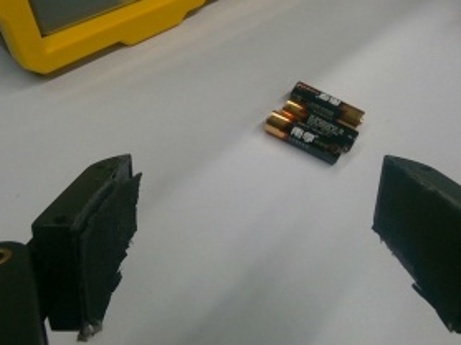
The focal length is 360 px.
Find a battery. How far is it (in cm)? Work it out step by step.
Position in the image: (323, 104)
Opposite edges: (292, 89), (360, 123)
Apparent size = √((360 − 292)² + (123 − 89)²) = 76 px
Actual size ≈ 4.9 cm
Distance from the camera = focal length × actual size / apparent size = 360 × 4.9 / 76 = 23.2 cm
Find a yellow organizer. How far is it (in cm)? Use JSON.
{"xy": [65, 5], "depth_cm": 23.1}
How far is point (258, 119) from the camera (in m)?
0.24
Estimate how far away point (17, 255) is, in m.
0.07
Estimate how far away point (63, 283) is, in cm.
6.8
